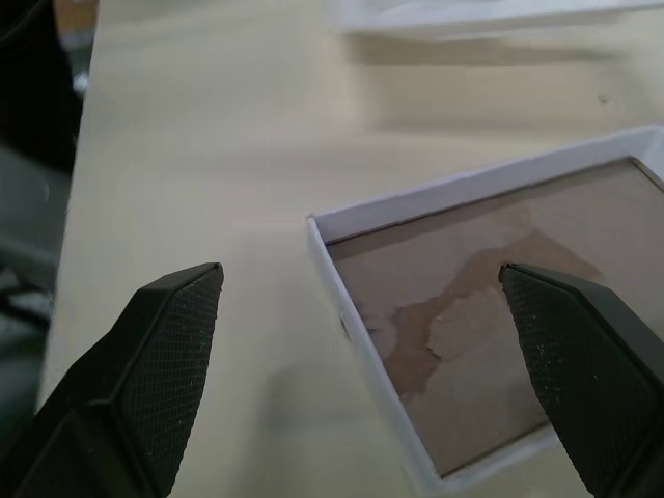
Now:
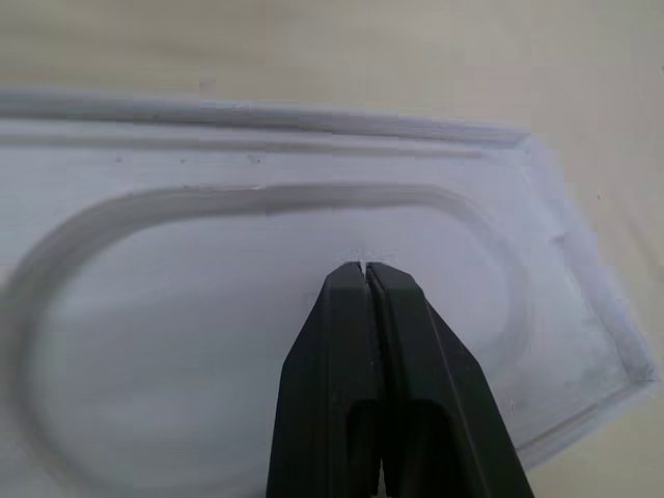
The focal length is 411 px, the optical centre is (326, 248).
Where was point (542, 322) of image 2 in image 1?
out of view
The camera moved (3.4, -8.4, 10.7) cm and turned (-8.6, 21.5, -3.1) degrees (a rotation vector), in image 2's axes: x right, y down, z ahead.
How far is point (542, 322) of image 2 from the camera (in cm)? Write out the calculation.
Same point in image 1: out of view, so can't triangulate
Estimated depth ≈ 12.7 cm
